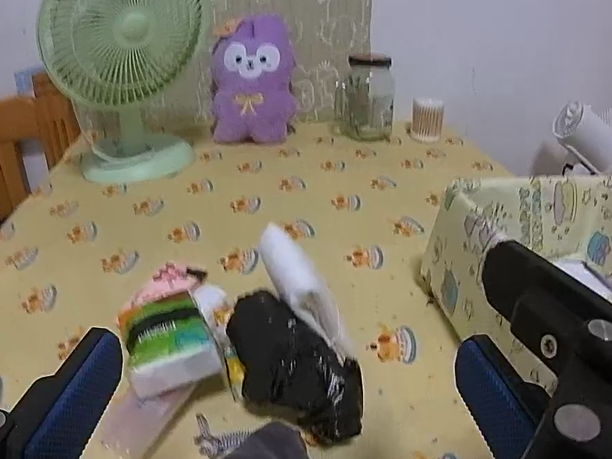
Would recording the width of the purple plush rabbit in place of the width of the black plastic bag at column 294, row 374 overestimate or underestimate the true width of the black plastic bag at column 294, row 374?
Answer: Overestimate.
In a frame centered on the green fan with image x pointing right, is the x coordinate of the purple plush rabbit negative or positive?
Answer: Positive.
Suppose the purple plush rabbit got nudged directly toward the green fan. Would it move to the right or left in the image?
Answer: Left.
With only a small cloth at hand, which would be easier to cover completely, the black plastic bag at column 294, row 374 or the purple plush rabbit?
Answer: The black plastic bag.
